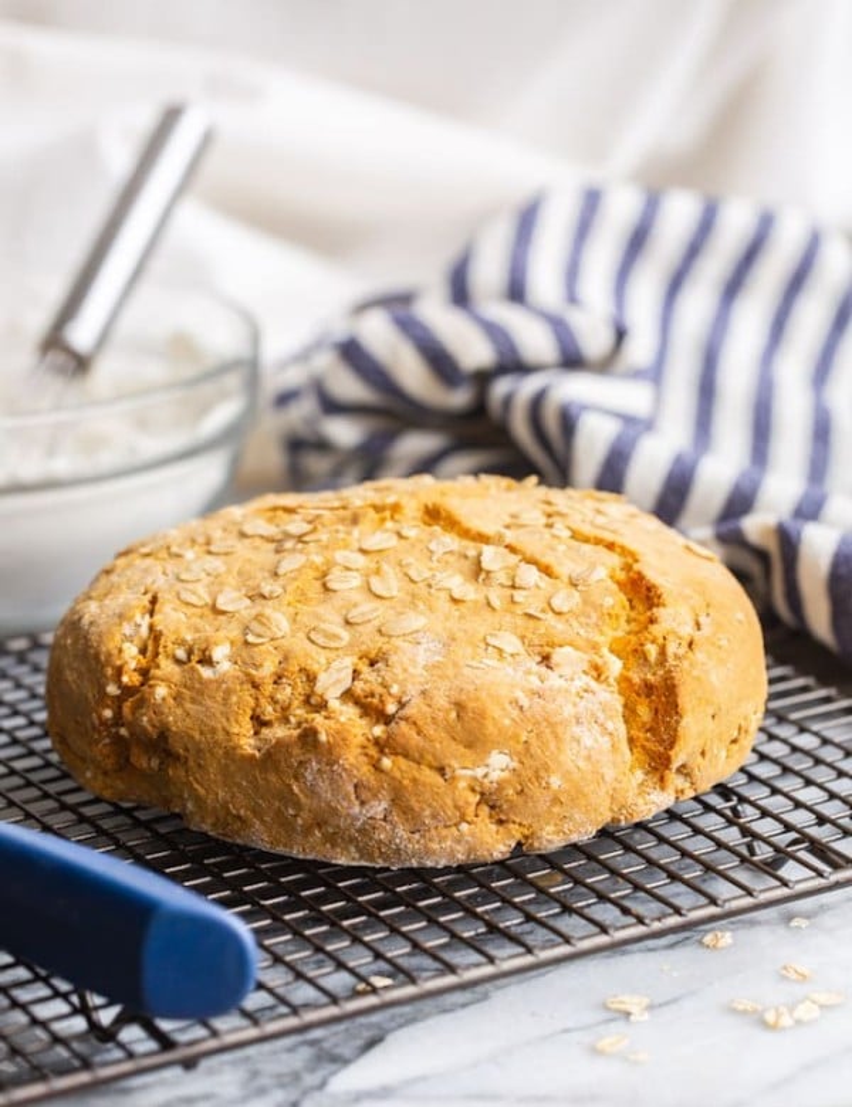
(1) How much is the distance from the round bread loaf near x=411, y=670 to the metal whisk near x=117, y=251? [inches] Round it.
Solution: 12 inches
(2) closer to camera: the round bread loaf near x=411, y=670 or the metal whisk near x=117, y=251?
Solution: the round bread loaf
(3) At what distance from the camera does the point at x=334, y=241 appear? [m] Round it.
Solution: 1.21 metres
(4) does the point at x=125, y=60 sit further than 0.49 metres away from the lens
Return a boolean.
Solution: true
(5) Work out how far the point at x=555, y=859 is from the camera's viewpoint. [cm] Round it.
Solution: 73 centimetres
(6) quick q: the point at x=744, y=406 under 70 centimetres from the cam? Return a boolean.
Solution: false
